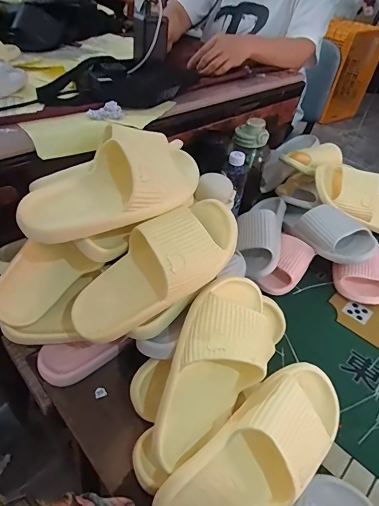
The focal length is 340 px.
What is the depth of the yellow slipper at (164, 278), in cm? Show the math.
Edge pixels: (71, 318), (235, 218)
Real span parallel to the image plane: about 24.4 cm
Span in pixels = sqrt((235 - 71)^2 + (318 - 218)^2) = 192 px
Distance = focal length * real span / span in pixels = 340 * 24.4 / 192 = 43.2 cm
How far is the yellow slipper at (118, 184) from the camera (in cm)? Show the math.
Edge pixels: (17, 223), (190, 156)
Real span parallel to the image plane: about 23.6 cm
Span in pixels = sqrt((190 - 17)^2 + (223 - 156)^2) = 186 px
Distance = focal length * real span / span in pixels = 340 * 23.6 / 186 = 43.1 cm
